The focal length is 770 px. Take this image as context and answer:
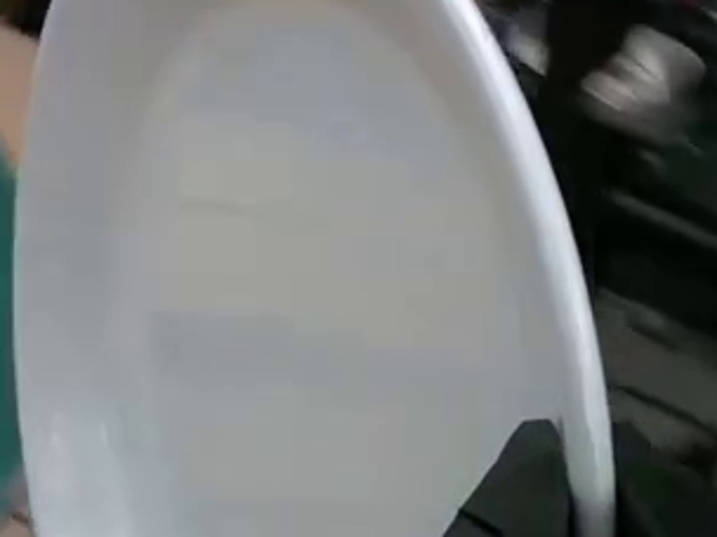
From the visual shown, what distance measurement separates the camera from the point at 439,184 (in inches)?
5.10

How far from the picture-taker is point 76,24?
0.19m

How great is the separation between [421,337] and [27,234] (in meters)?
0.12

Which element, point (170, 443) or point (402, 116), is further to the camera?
point (170, 443)

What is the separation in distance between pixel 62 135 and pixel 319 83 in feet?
0.27

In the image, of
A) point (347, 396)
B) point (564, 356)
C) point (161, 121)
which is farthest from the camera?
point (161, 121)

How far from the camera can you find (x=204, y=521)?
188 mm

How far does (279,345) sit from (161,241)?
1.88 inches

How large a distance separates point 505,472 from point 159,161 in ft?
0.45

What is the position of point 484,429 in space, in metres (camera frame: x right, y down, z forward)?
(0.021, 0.027, 0.125)

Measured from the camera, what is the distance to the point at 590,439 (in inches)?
3.14

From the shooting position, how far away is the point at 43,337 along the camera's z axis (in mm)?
215

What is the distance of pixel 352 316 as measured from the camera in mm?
150

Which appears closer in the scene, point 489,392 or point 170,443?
point 489,392

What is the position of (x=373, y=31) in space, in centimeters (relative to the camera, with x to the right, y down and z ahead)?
(0.3, -4.1, 13.7)

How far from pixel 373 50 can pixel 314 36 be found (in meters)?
0.02

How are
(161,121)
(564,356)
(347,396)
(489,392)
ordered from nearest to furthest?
(564,356) → (489,392) → (347,396) → (161,121)

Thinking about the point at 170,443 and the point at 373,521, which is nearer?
the point at 373,521

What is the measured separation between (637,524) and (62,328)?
0.18 meters

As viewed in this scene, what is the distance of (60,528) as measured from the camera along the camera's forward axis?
207 millimetres

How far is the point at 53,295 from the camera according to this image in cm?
21.4

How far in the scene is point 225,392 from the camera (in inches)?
7.16

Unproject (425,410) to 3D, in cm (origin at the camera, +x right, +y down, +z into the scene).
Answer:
(1.2, 2.6, 13.6)
